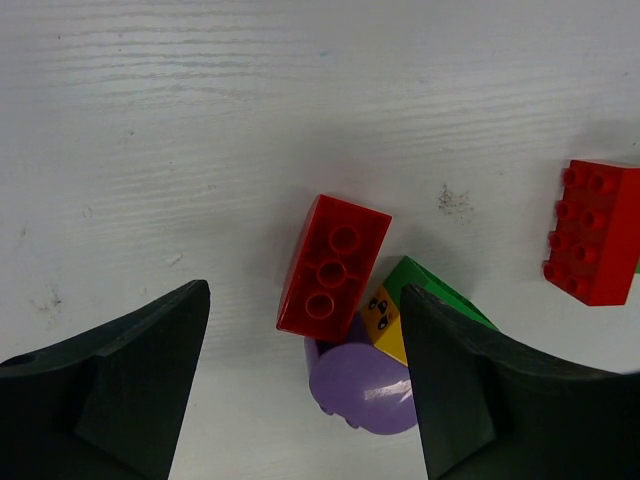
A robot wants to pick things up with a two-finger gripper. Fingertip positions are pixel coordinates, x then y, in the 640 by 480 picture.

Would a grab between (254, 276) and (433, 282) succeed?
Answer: Yes

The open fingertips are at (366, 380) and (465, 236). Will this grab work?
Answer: No

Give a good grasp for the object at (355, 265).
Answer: [[251, 308], [412, 305]]

